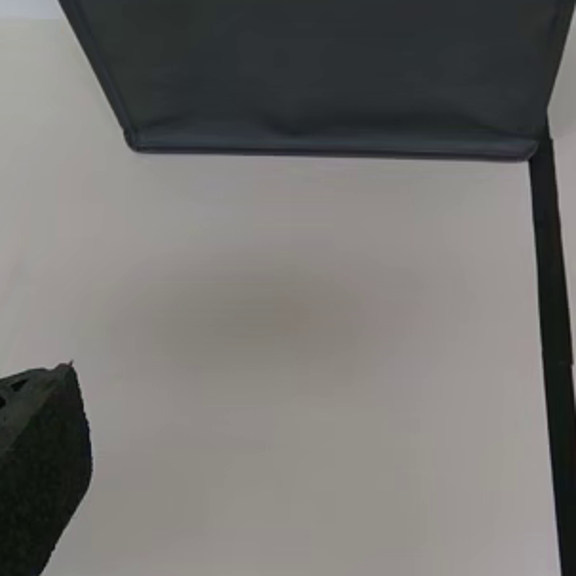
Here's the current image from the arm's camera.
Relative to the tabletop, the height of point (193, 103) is 4 centimeters.
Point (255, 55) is 8 centimeters above the tabletop.
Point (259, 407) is 0 centimeters above the tabletop.
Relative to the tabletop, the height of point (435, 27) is 11 centimeters.
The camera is 43 centimeters above the tabletop.
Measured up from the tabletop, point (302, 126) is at 2 centimeters.
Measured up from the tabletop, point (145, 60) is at 8 centimeters.
